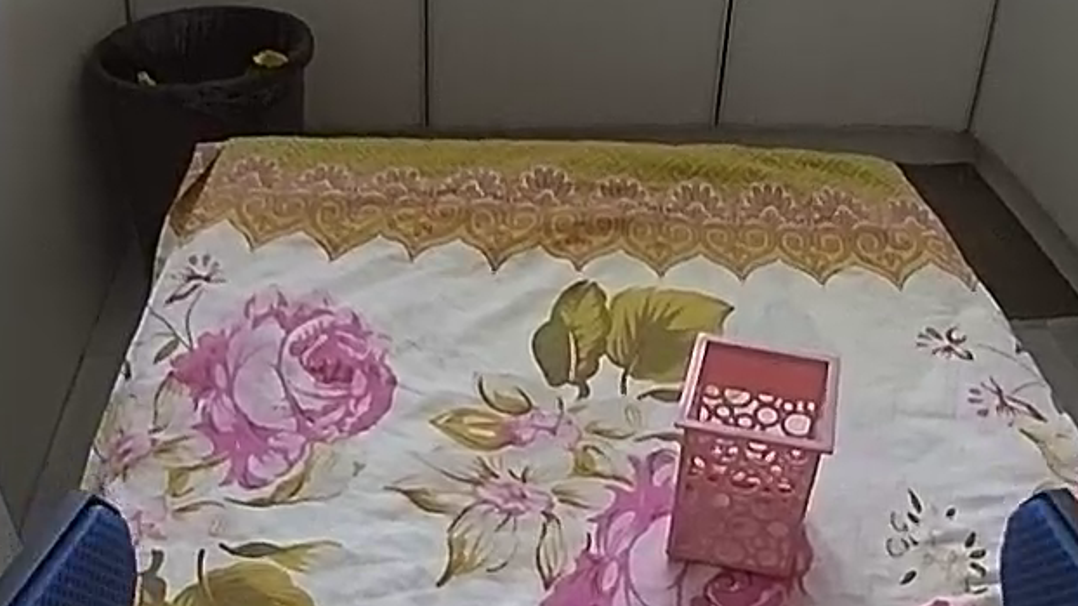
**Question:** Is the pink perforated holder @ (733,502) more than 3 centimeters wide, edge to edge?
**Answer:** Yes

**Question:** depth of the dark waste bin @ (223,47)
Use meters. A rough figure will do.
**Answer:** 1.27 meters

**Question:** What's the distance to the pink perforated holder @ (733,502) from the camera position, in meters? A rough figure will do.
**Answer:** 0.53 meters

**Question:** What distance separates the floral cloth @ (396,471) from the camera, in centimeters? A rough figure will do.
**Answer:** 60 centimeters

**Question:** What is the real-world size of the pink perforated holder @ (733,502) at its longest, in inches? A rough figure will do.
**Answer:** 5 inches

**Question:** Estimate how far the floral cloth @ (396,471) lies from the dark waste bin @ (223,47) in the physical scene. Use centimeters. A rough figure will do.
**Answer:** 82 centimeters

